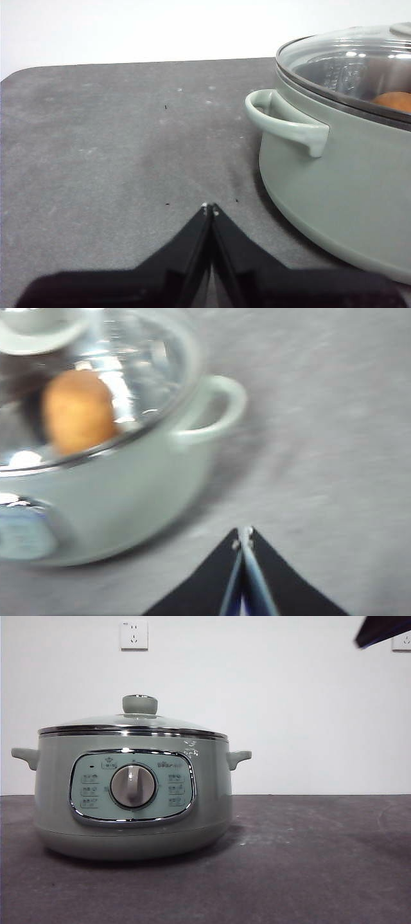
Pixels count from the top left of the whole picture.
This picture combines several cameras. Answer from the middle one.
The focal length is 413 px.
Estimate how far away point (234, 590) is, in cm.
10.3
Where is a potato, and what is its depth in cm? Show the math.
Pixel: (78, 410)
Endpoints: (43, 419), (111, 401)
Apparent span = √((111 − 43)² + (419 − 401)²) = 70 px
True span ≈ 5.8 cm
Depth = focal length × true span / apparent span = 413 × 5.8 / 70 = 34.2 cm
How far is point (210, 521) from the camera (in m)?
0.388
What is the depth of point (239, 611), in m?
0.118
